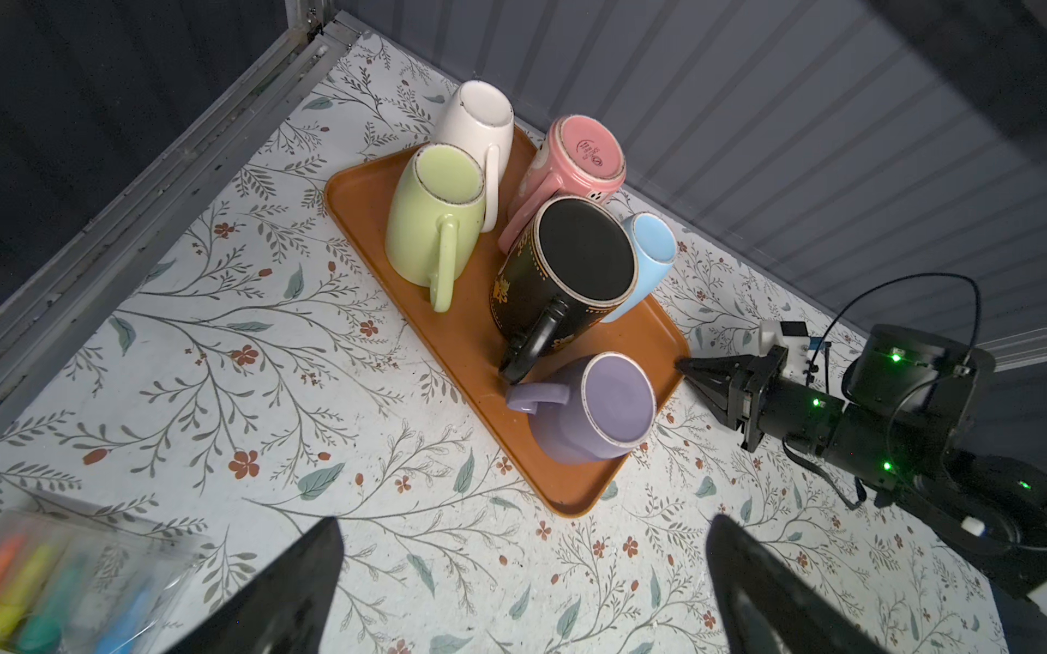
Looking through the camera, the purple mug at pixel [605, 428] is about 0.309 m away.
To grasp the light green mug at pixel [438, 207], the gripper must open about 0.074 m.
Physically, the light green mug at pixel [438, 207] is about 0.119 m in length.
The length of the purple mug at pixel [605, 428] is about 0.113 m.
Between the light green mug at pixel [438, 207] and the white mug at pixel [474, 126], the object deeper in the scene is the white mug.
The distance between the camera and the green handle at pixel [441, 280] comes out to 0.303 m.
